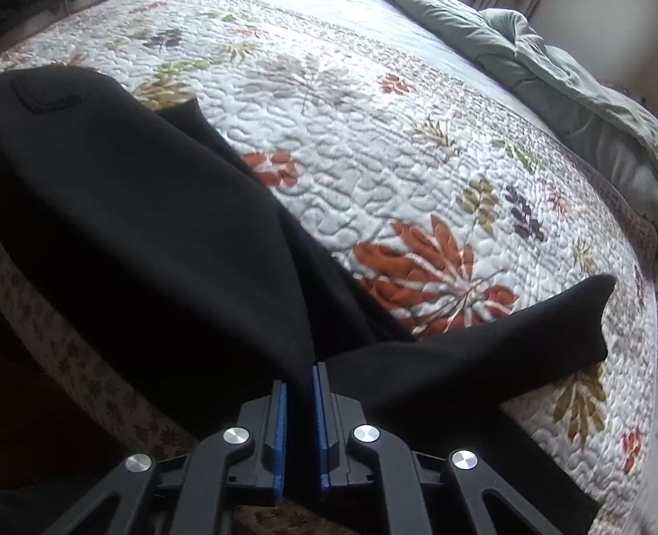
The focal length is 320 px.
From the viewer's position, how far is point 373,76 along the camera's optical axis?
0.451 m

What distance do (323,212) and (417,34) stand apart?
2.668ft

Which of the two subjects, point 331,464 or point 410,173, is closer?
point 331,464

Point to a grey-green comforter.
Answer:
[574, 89]

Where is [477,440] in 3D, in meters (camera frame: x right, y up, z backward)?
(0.118, -0.129, -0.200)

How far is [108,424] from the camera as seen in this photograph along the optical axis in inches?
6.35

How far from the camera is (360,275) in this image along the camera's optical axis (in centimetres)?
25.2

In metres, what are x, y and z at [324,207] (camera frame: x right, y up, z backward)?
(-0.003, 0.053, -0.276)

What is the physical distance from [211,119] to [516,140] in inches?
19.81

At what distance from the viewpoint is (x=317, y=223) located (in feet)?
0.870

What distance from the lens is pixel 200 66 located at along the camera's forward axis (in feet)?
1.177

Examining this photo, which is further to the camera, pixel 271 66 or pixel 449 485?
pixel 271 66

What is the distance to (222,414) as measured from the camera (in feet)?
0.528

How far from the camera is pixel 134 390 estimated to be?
0.560ft

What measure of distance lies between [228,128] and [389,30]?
66.4 centimetres

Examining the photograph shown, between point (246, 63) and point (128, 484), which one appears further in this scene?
point (246, 63)

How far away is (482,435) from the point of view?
0.204 meters

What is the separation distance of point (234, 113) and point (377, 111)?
0.589 ft
